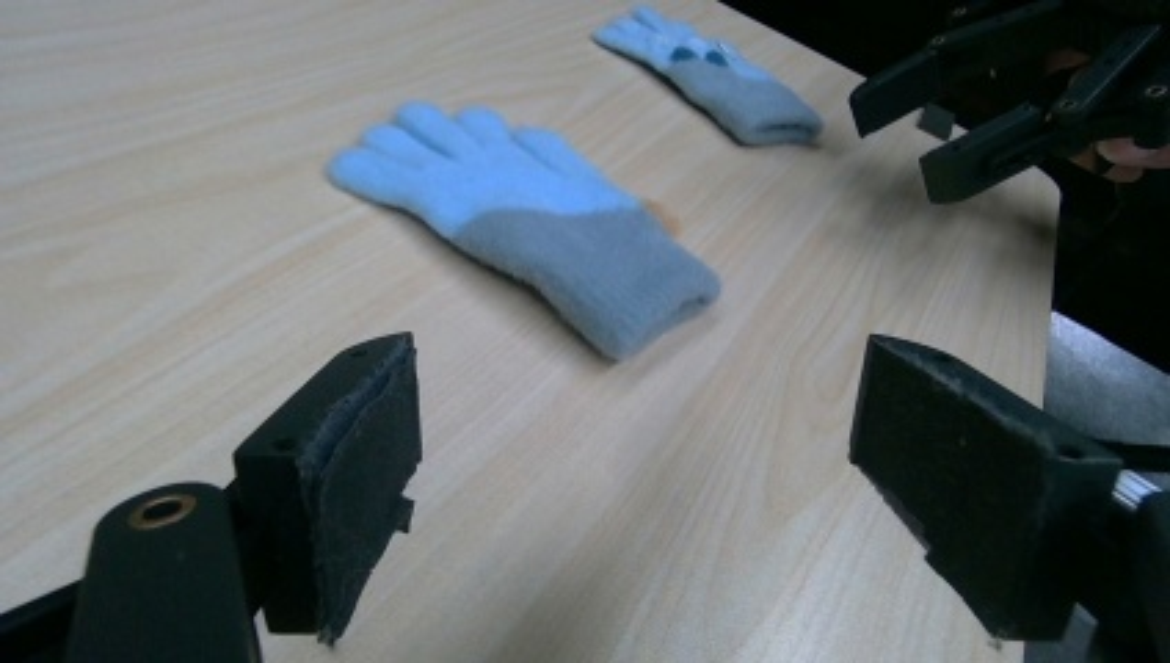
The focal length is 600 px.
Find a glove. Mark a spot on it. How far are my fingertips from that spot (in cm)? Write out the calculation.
Where the fingertips would meet: pixel (639, 366), depth ≈ 11.2 cm
Glove: pixel (506, 191), depth ≈ 20.4 cm
Forward = object depth − fingertip depth = 20.4 − 11.2 = 9.2 cm
Right of the fingertips ≈ -3.7 cm
Down from the fingertips ≈ -5.4 cm
Distance = √(forward² + right² + down²) = √(9.2² + (-3.7)² + (-5.4)²) = 11.3 cm
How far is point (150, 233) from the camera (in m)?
0.168
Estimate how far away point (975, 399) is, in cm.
7.3
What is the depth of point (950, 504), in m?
0.076
